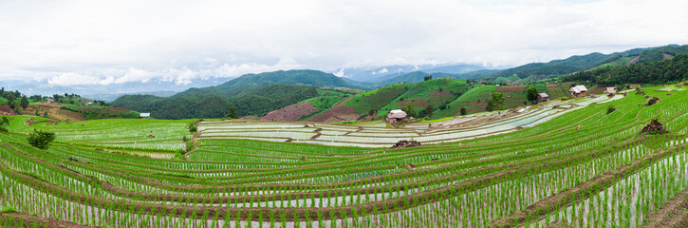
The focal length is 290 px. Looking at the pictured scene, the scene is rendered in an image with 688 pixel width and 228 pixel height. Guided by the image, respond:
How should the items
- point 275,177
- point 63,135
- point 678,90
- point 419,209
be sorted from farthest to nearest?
point 678,90, point 63,135, point 275,177, point 419,209

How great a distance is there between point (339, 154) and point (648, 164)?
2750 centimetres

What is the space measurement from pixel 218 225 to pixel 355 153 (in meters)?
27.4

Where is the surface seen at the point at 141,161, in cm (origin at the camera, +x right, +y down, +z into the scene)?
(-2143, 508, 3034)

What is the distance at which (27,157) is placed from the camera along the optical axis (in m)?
23.5

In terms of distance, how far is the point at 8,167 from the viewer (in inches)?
738

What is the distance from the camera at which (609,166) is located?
15625 mm

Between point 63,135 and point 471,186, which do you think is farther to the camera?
point 63,135

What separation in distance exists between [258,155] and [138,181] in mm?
17088

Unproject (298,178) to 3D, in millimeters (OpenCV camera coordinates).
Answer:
(-3300, 4641, 20734)

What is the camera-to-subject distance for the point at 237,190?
1698 cm

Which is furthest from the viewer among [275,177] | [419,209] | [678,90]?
[678,90]

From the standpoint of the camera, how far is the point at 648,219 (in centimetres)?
949

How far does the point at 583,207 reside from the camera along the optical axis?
10891 millimetres

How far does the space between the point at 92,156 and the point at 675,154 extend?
48.7 m

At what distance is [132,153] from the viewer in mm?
38562

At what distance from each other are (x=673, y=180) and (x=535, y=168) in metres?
4.99

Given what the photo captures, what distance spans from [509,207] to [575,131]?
29207 millimetres

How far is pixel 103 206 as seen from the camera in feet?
44.0

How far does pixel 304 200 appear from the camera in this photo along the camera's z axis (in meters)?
14.1

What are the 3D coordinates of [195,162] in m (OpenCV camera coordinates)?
(-15.78, 5.18, 30.31)

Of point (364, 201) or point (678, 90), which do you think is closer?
point (364, 201)

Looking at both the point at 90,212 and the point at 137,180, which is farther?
the point at 137,180
